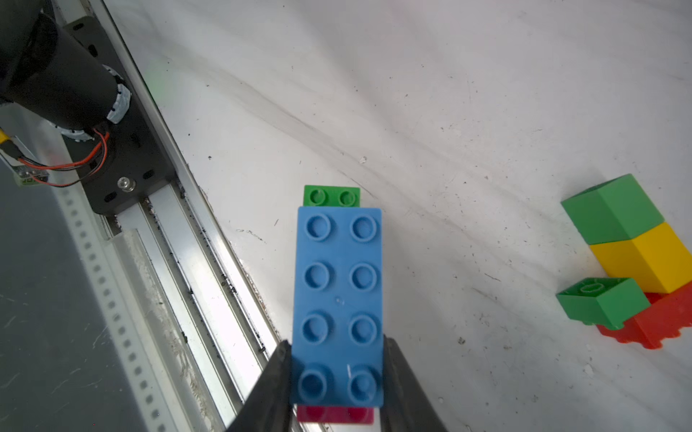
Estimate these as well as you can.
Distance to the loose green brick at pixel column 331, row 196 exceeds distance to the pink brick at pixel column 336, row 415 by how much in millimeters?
48 millimetres

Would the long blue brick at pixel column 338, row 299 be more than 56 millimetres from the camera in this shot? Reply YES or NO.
YES

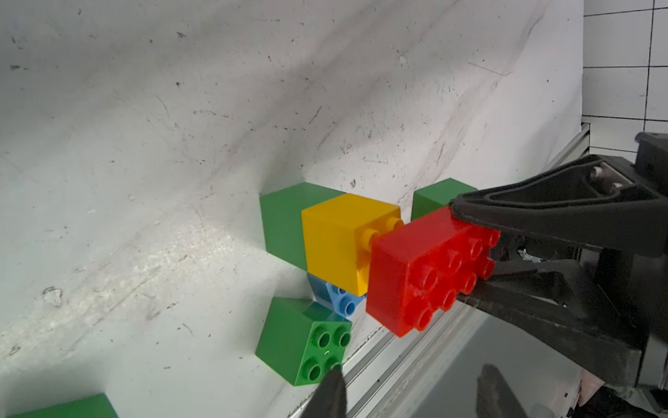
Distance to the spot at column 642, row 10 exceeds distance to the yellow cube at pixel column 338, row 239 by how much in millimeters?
308 millimetres

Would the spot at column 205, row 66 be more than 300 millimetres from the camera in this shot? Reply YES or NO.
NO

